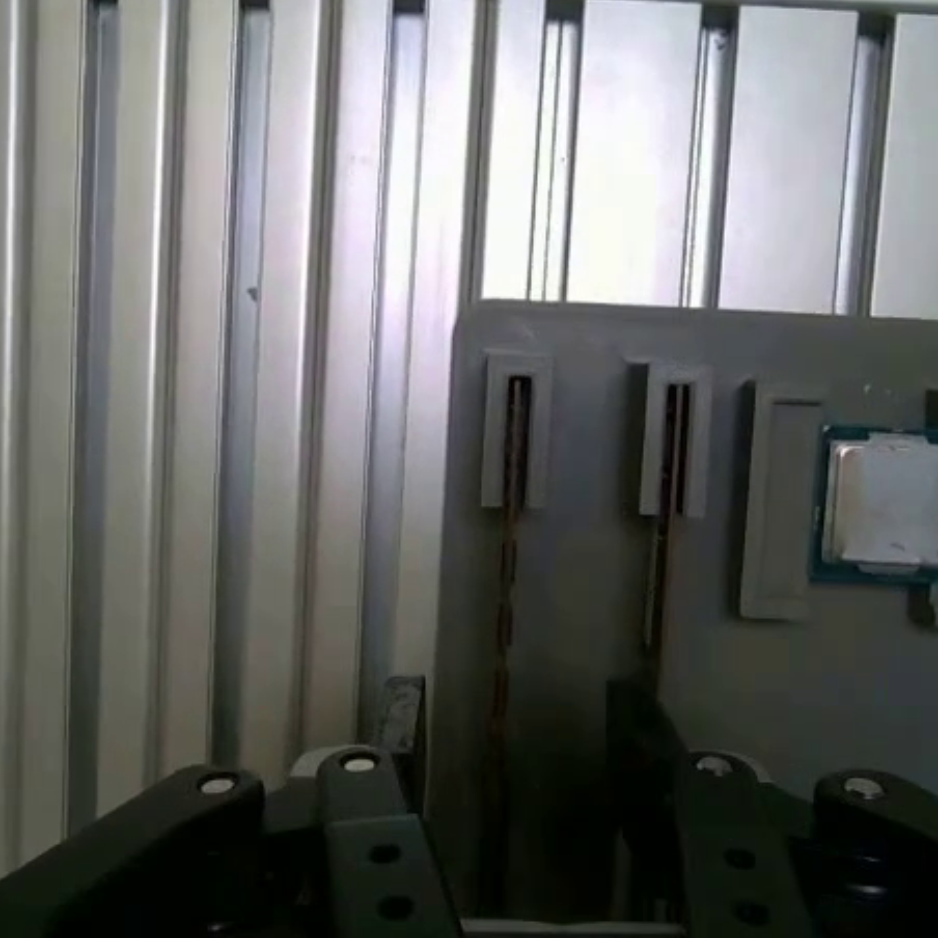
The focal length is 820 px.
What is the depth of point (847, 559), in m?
0.192
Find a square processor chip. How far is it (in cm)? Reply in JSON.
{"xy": [887, 523], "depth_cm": 19.0}
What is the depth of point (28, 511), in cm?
21.6
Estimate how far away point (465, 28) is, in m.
0.204
